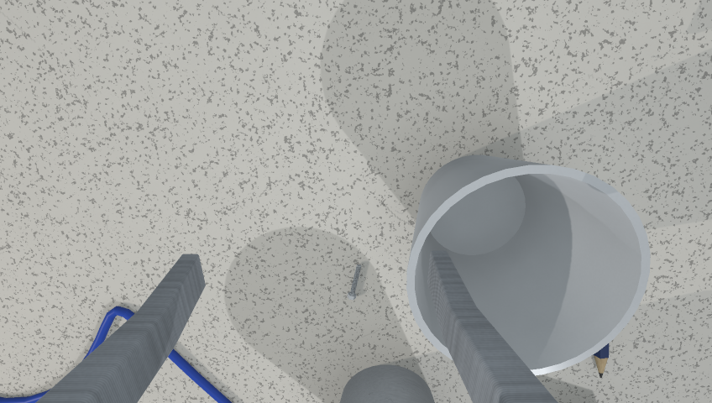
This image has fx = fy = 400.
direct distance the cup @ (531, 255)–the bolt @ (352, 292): 0.103 m
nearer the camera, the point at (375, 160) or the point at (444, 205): the point at (444, 205)
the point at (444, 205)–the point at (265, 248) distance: 0.133 m
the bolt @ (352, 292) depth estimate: 0.239 m
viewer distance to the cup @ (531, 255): 0.203 m
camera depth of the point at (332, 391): 0.267 m
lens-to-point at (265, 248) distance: 0.236 m
